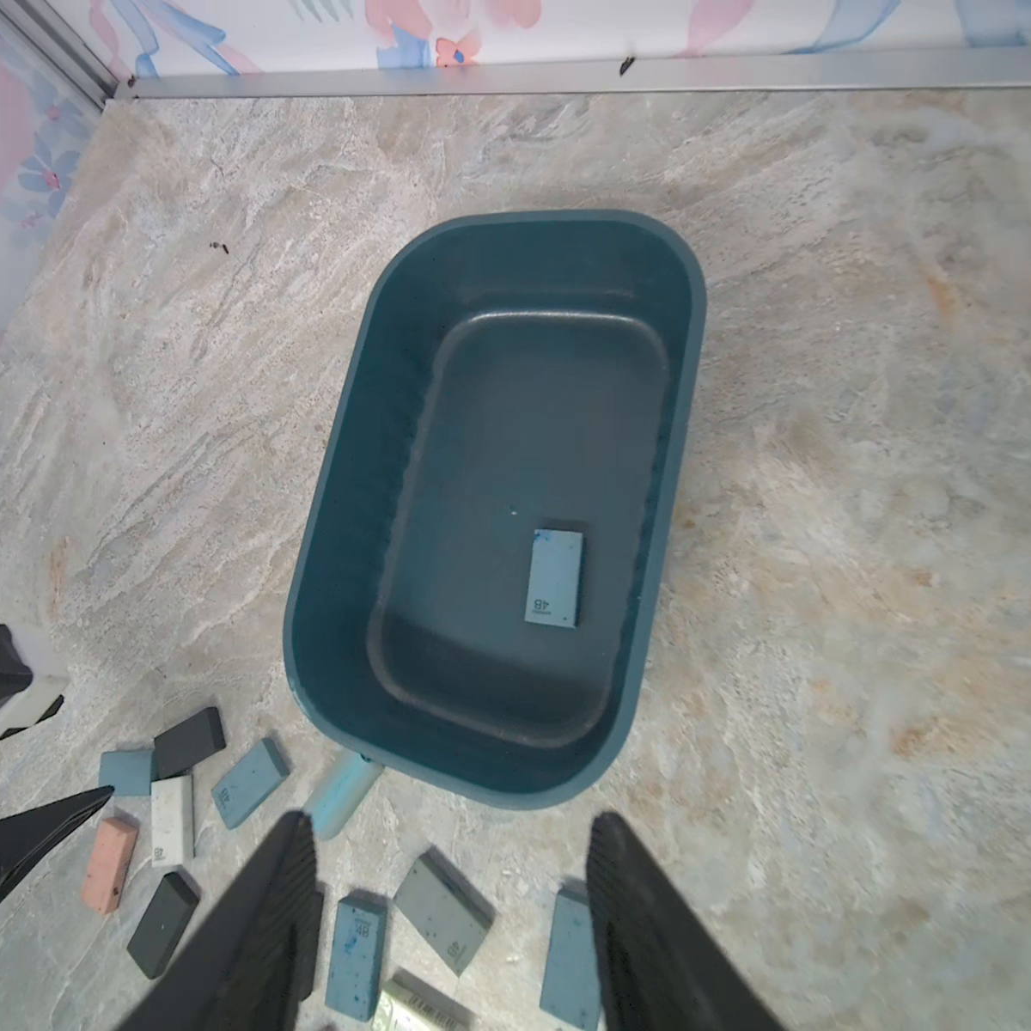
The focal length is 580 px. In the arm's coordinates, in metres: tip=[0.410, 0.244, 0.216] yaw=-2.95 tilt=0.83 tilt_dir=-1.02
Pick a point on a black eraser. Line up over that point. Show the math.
Black eraser: pixel (157, 936)
Where the gripper would land: (584, 771)
Error right in the image ≈ -0.254 m
Error up in the image ≈ -0.097 m
Image right, in the arm's axes = (cos(yaw), sin(yaw)) = (cos(-2.95), sin(-2.95)) = (-0.982, -0.190)
Image up, in the arm's axes = (-sin(yaw), cos(yaw)) = (0.190, -0.982)
Move = error right · image right + error up · image up = -0.254 · (-0.982, -0.190) + (-0.097) · (0.190, -0.982) = (0.231, 0.144) m
Goal = tip + move = (0.410, 0.244) + (0.231, 0.144) = (0.641, 0.388) m
Distance to move = √(0.231² + 0.144²) = 0.272 m
Lined up already (within 0.02 m)? 0.272 ≥ 0.02, so no
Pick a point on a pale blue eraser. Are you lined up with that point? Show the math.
Pale blue eraser: pixel (260, 771)
Where the gripper would land: (584, 771)
Error right in the image ≈ -0.191 m
Error up in the image ≈ -0.013 m
Image right, in the arm's axes = (cos(yaw), sin(yaw)) = (cos(-2.95), sin(-2.95)) = (-0.982, -0.190)
Image up, in the arm's axes = (-sin(yaw), cos(yaw)) = (0.190, -0.982)
Move = error right · image right + error up · image up = -0.191 · (-0.982, -0.190) + (-0.013) · (0.190, -0.982) = (0.185, 0.049) m
Goal = tip + move = (0.410, 0.244) + (0.185, 0.049) = (0.595, 0.293) m
Distance to move = √(0.185² + 0.049²) = 0.191 m
Lined up (within 0.02 m)? 0.191 ≥ 0.02, so no
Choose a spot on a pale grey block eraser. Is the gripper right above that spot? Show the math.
Pale grey block eraser: pixel (558, 546)
Where the gripper would land: (584, 771)
Error right in the image ≈ -0.017 m
Error up in the image ≈ 0.093 m
Image right, in the arm's axes = (cos(yaw), sin(yaw)) = (cos(-2.95), sin(-2.95)) = (-0.982, -0.190)
Image up, in the arm's axes = (-sin(yaw), cos(yaw)) = (0.190, -0.982)
Move = error right · image right + error up · image up = -0.017 · (-0.982, -0.190) + 0.093 · (0.190, -0.982) = (0.034, -0.088) m
Goal = tip + move = (0.410, 0.244) + (0.034, -0.088) = (0.444, 0.156) m
Distance to move = √(0.034² + (-0.088)²) = 0.094 m
Lined up (within 0.02 m)? 0.094 ≥ 0.02, so no
